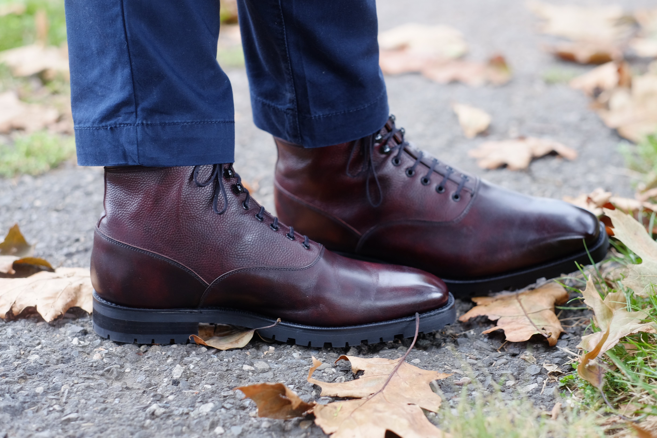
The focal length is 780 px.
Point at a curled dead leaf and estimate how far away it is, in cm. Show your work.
Position in the image: (523, 312)
Opposite edges: (458, 318), (567, 298)
Size in the image = √((567 - 458)² + (318 - 298)²) = 111 px
Real size ≈ 10.1 cm
Depth = focal length · real size / size in the image = 780 · 10.1 / 111 = 71.0 cm
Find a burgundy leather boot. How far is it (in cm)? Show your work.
Position in the image: (238, 269)
Opposite edges: (94, 237), (454, 316)
Size in the image = √((454 - 94)² + (316 - 237)²) = 369 px
Real size ≈ 31.5 cm
Depth = focal length · real size / size in the image = 780 · 31.5 / 369 = 66.6 cm
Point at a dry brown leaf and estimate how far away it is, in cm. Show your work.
Position in the image: (376, 377)
Opposite edges: (309, 373), (451, 375)
Size in the image = √((451 - 309)² + (375 - 373)²) = 142 px
Real size ≈ 11.1 cm
Depth = focal length · real size / size in the image = 780 · 11.1 / 142 = 61.0 cm
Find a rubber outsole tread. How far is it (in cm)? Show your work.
Position in the image: (284, 331)
Opposite edges: (95, 323), (450, 323)
Size in the image = 450 - 95 = 355 px
Real size ≈ 30.7 cm
Depth = focal length · real size / size in the image = 780 · 30.7 / 355 = 67.5 cm
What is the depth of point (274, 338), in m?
0.682
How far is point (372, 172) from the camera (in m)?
0.736
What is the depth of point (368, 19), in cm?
68.4
